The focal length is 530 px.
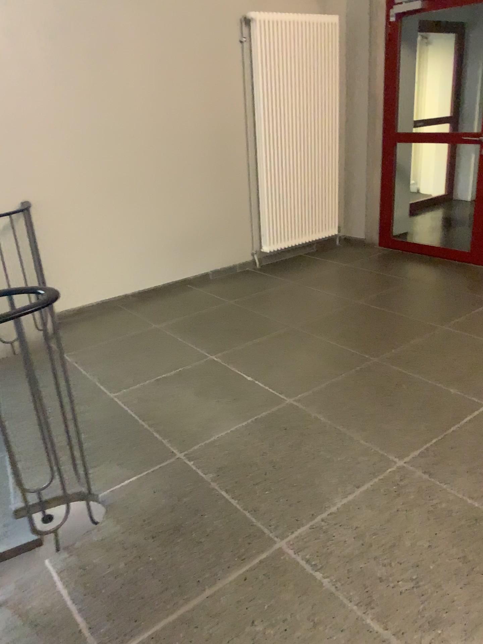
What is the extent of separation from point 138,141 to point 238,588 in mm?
3390

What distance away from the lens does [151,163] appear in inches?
168

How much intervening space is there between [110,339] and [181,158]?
169cm

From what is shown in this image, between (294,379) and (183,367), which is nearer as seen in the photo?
(294,379)

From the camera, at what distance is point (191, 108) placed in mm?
4352

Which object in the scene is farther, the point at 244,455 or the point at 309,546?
the point at 244,455

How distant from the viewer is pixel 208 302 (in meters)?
4.28

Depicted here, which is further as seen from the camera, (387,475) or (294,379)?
(294,379)

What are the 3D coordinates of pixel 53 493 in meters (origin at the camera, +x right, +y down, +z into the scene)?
(-0.80, 0.76, 2.28)

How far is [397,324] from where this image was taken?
3598mm

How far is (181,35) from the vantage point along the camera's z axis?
4129 millimetres

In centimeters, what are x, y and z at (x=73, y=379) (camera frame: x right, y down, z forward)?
(-98, 38, 313)

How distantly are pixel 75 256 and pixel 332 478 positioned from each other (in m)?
2.73

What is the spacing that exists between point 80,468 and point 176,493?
0.44 meters

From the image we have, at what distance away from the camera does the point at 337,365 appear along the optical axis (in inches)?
123

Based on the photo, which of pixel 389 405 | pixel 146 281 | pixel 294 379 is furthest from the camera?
pixel 146 281

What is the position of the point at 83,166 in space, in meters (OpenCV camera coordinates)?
(-1.16, -1.10, 3.94)

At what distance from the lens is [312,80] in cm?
484

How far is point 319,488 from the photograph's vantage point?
2.14 meters

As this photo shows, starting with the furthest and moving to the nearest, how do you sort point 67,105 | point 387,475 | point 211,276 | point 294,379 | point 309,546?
point 211,276 → point 67,105 → point 294,379 → point 387,475 → point 309,546

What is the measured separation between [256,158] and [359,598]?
12.8ft

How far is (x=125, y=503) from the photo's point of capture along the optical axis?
213 centimetres

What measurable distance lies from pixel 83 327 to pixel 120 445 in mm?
1645
